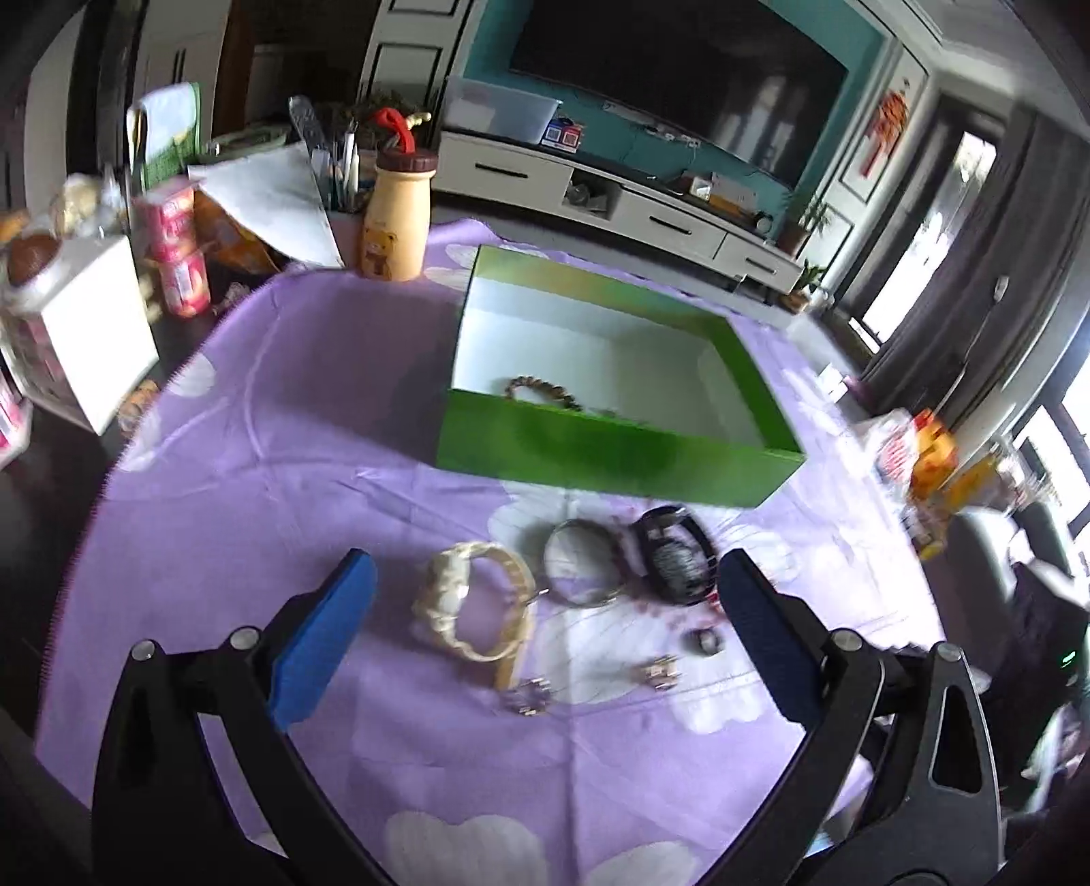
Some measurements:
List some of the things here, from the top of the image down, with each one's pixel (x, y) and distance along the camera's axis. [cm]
clear plastic bin: [472, 105], 134.1 cm
white TV cabinet: [486, 167], 154.8 cm
yellow bottle: [396, 224], 36.0 cm
ring: [563, 398], 35.0 cm
green open box: [678, 409], 39.8 cm
black wristwatch: [678, 575], 27.0 cm
ring: [447, 589], 18.2 cm
ring: [599, 598], 24.3 cm
ring: [663, 673], 20.7 cm
ring: [533, 696], 19.1 cm

